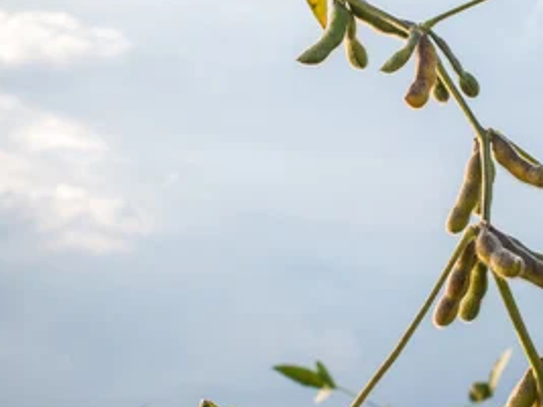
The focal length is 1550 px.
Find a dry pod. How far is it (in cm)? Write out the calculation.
Location: (468, 192)
Edges: (456, 233), (480, 141)
Apparent span = sqrt((480 - 456)^2 + (233 - 141)^2) = 95 px
Physical span: about 4.5 cm
Distance = focal length * physical span / apparent span = 1550 * 4.5 / 95 = 73.4 cm
